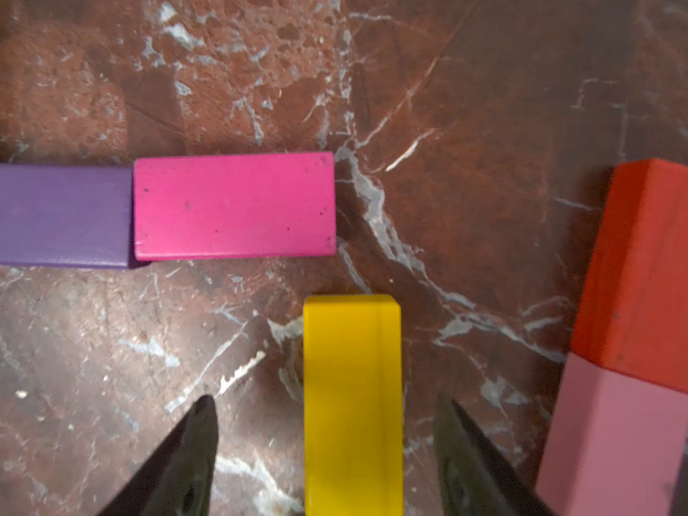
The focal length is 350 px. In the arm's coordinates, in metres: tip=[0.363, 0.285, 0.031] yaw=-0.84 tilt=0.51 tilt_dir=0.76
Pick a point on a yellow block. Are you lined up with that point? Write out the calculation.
Yellow block: at (352, 435)
Where the gripper would land: (325, 397)
Gap right in the picture ≈ 0.008 m
Gap up in the picture ≈ -0.010 m
Picture right, in the arm's axes = (cos(yaw), sin(yaw)) = (cos(-0.84), sin(-0.84)) = (0.667, -0.745)
Picture up, in the arm's axes = (-sin(yaw), cos(yaw)) = (0.745, 0.667)
Move = gap right × picture right + gap up × picture up = 0.008 × (0.667, -0.745) + (-0.010) × (0.745, 0.667) = (-0.002, -0.013) m
Goal = tip + move = (0.363, 0.285) + (-0.002, -0.013) = (0.361, 0.272) m
Length of the move = √((-0.002)² + (-0.013)²) = 0.013 m
Lined up (within 0.02 m)? 0.013 < 0.02, so yes
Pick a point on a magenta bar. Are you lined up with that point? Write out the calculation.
Magenta bar: at (235, 205)
Where the gripper would land: (325, 397)
Gap right in the picture ≈ -0.026 m
Gap up in the picture ≈ 0.053 m
Picture right, in the arm's axes = (cos(yaw), sin(yaw)) = (cos(-0.84), sin(-0.84)) = (0.667, -0.745)
Picture up, in the arm's axes = (-sin(yaw), cos(yaw)) = (0.745, 0.667)
Move = gap right × picture right + gap up × picture up = -0.026 × (0.667, -0.745) + 0.053 × (0.745, 0.667) = (0.022, 0.055) m
Goal = tip + move = (0.363, 0.285) + (0.022, 0.055) = (0.385, 0.340) m
Length of the move = √(0.022² + 0.055²) = 0.059 m
Lined up (within 0.02 m)? 0.059 ≥ 0.02, so no
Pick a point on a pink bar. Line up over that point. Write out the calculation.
Pink bar: at (615, 446)
Where the gripper would land: (325, 397)
Gap right in the picture ≈ 0.083 m
Gap up in the picture ≈ -0.012 m
Picture right, in the arm's axes = (cos(yaw), sin(yaw)) = (cos(-0.84), sin(-0.84)) = (0.667, -0.745)
Picture up, in the arm's axes = (-sin(yaw), cos(yaw)) = (0.745, 0.667)
Move = gap right × picture right + gap up × picture up = 0.083 × (0.667, -0.745) + (-0.012) × (0.745, 0.667) = (0.046, -0.070) m
Goal = tip + move = (0.363, 0.285) + (0.046, -0.070) = (0.409, 0.215) m
Length of the move = √(0.046² + (-0.070)²) = 0.084 m
Lined up before moving (within 0.02 m)? 0.084 ≥ 0.02, so no
